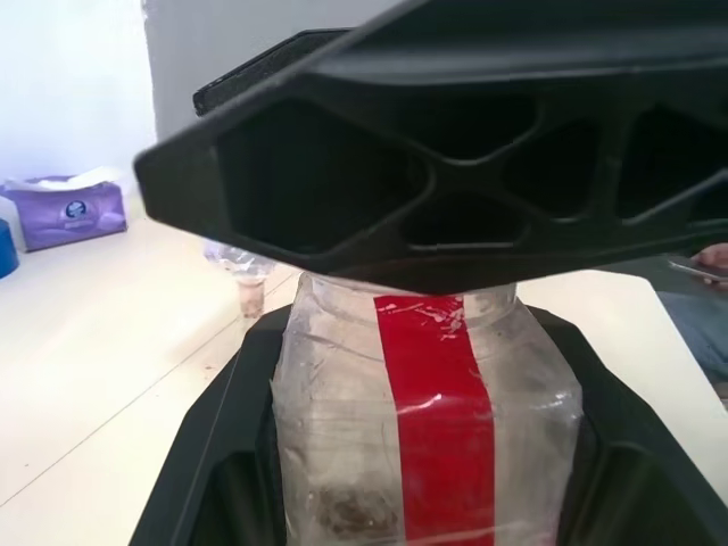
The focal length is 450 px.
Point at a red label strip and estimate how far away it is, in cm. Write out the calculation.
Position in the image: (438, 389)
Endpoints: (398, 426), (491, 414)
Apparent size = sqrt((491 - 398)**2 + (426 - 414)**2) = 94 px
True size ~ 1.2 cm
Depth = focal length * true size / apparent size = 450 * 1.2 / 94 = 5.7 cm
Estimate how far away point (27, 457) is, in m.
0.25
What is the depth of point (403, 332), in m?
0.06
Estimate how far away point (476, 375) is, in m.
0.06
